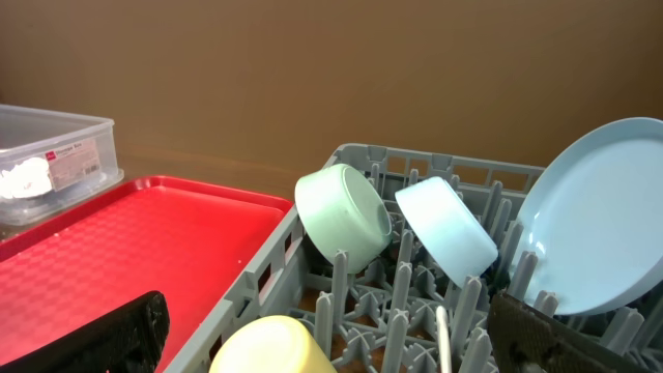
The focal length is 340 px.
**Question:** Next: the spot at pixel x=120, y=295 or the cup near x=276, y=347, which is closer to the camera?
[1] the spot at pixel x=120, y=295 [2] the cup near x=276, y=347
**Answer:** 2

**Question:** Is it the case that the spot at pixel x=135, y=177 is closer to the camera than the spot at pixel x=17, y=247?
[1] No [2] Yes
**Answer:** 1

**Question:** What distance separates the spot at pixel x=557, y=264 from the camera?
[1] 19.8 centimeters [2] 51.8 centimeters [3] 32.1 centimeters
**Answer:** 3

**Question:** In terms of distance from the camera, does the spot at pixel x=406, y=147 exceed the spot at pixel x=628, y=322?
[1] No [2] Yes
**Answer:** 2

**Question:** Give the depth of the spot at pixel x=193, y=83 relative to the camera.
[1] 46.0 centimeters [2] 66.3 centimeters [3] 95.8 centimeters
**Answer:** 2

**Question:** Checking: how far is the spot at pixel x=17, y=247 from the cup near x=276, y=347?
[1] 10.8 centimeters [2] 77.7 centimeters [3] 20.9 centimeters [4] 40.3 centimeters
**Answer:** 4

